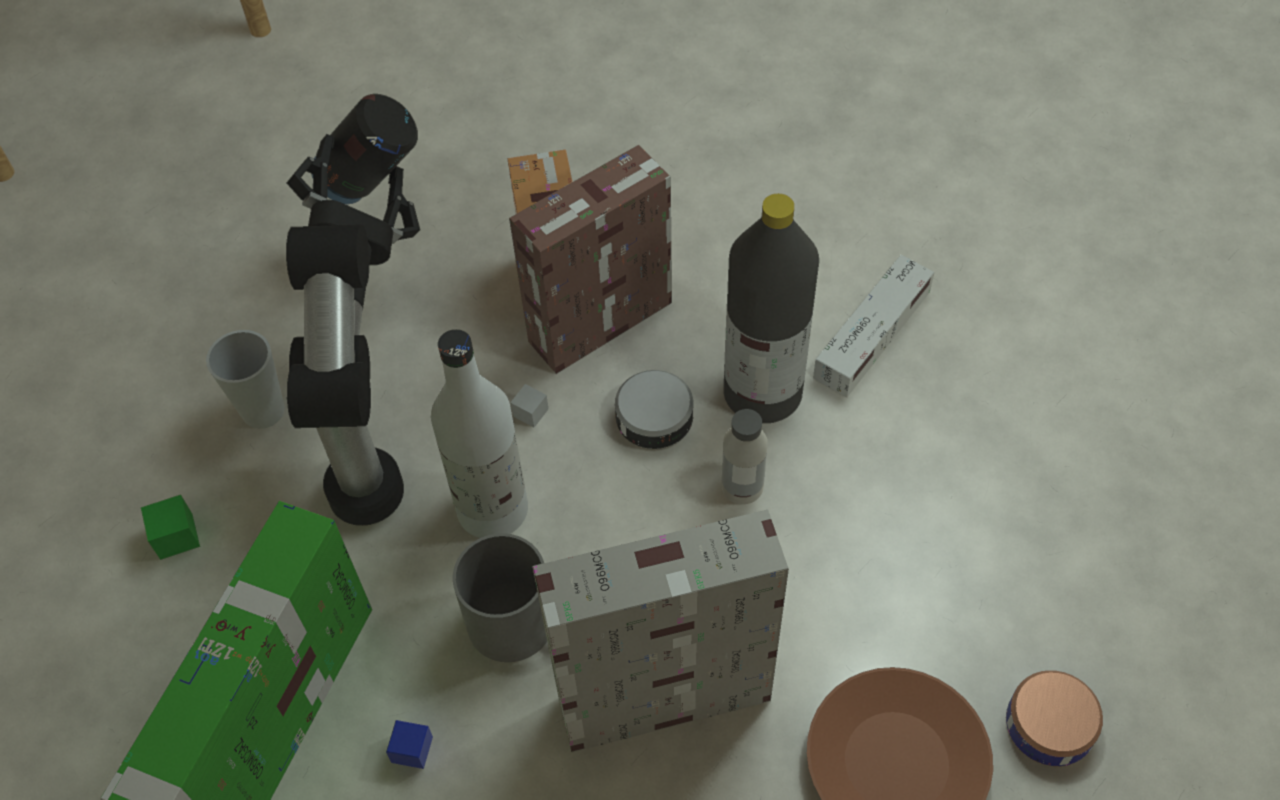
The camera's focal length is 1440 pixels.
**Question:** What's the depth of pixel column 182, row 644 in this frame?
**Answer:** 1.5 m.

**Question:** Based on this photo, what's the distance between the box at column 595, row 257 and the jar at column 368, row 147?
**Answer:** 0.3 m.

**Question:** What's the camera depth reading for pixel column 638, row 308?
**Answer:** 1.6 m.

**Question:** How far does the camera sit from the box at column 595, row 257?
**Answer:** 1.5 m.

